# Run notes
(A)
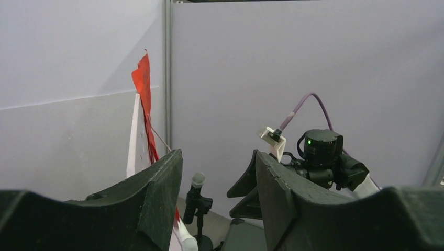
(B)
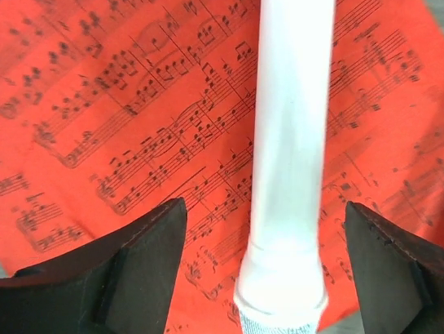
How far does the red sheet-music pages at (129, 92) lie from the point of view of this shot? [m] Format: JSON {"value_m": 0.18}
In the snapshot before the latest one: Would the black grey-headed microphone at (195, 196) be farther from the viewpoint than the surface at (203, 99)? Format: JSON {"value": false}
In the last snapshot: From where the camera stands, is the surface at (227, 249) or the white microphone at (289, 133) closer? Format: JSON {"value": "white microphone at (289, 133)"}
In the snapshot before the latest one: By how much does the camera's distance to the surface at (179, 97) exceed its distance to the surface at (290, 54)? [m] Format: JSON {"value_m": 0.27}
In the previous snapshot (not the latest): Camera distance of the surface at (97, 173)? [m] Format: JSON {"value_m": 0.85}
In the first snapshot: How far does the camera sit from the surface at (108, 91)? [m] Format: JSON {"value_m": 0.82}
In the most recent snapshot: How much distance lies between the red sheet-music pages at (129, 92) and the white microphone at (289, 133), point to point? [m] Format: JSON {"value_m": 0.08}
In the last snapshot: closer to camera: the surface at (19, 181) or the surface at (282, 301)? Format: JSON {"value": "surface at (282, 301)"}
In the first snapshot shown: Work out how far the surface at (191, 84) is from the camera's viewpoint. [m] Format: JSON {"value_m": 1.03}
